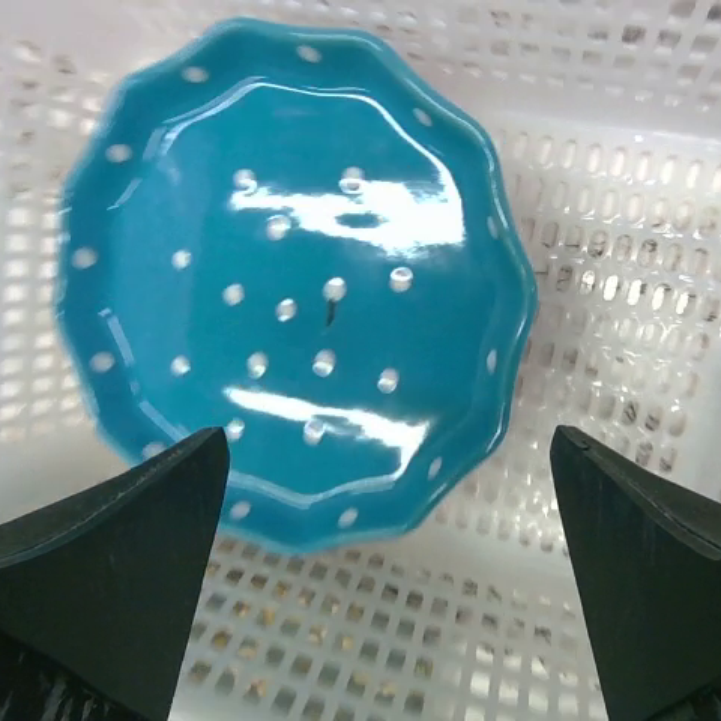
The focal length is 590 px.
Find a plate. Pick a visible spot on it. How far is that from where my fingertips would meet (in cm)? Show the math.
Where the fingertips would meet: at (387, 441), depth ≈ 14.9 cm
Plate: at (295, 269), depth ≈ 22.7 cm
Forward = object depth - fingertip depth = 22.7 - 14.9 = 7.8 cm
Right of the fingertips ≈ -3.9 cm
Down from the fingertips ≈ -5.6 cm
Total distance = √(forward² + right² + down²) = √(7.8² + (-3.9)² + (-5.6)²) = 10.4 cm
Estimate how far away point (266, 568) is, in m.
0.243
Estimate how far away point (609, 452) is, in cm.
11.9
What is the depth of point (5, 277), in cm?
23.5
